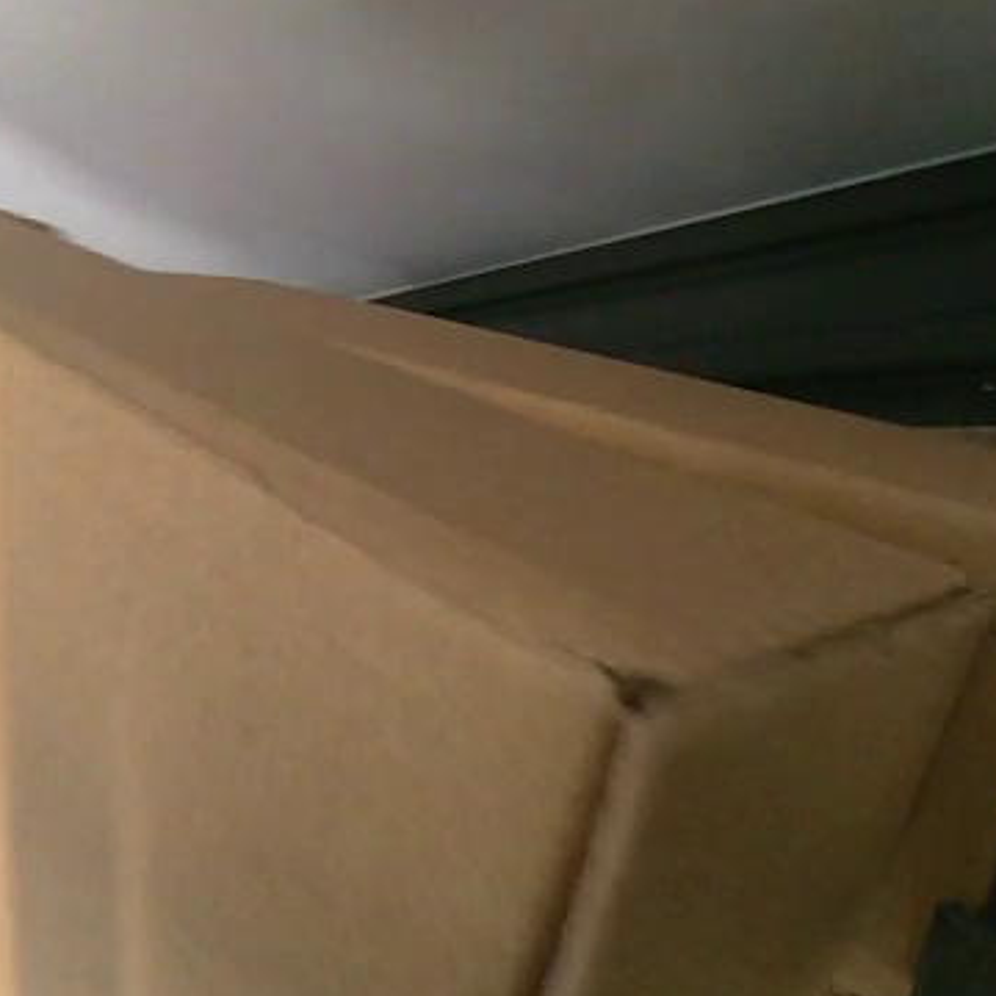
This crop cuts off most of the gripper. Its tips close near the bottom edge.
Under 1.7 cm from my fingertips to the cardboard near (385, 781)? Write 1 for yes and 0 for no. 0
